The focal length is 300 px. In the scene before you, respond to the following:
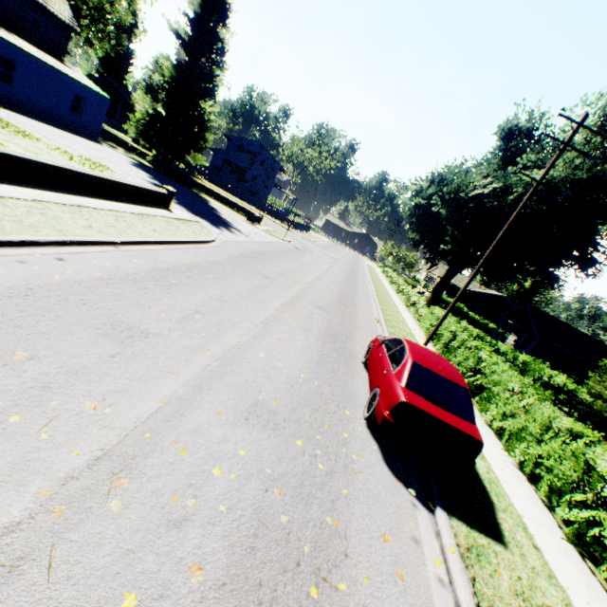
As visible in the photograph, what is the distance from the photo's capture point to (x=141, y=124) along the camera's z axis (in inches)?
1025

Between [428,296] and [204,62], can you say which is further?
[428,296]

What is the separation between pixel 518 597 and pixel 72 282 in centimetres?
843

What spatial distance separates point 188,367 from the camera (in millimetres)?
5035

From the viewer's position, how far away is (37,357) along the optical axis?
378cm

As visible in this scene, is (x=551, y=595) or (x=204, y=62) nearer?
(x=551, y=595)

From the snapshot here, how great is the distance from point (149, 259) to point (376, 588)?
8.32 m

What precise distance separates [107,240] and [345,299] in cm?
1196

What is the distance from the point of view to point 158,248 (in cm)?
945

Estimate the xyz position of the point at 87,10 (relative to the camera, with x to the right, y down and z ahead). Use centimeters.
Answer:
(-2224, -3016, 3128)

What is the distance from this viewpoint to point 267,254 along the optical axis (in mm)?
17375

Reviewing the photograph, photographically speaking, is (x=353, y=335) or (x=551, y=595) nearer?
(x=551, y=595)

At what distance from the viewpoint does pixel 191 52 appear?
25.0 meters

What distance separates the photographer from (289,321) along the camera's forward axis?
30.7 ft

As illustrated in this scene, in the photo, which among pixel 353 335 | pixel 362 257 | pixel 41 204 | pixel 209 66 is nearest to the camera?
pixel 41 204

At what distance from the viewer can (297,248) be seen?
27188 millimetres

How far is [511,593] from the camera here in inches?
158

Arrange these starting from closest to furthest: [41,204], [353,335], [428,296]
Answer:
[41,204] < [353,335] < [428,296]

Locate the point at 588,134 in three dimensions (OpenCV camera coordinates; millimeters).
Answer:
(23168, -13762, 24672)

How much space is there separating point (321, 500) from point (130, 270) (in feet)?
20.7

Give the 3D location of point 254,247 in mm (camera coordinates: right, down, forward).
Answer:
(-2806, -3242, 17438)

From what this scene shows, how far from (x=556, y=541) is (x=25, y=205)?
43.6 ft

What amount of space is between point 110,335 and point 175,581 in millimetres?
3532
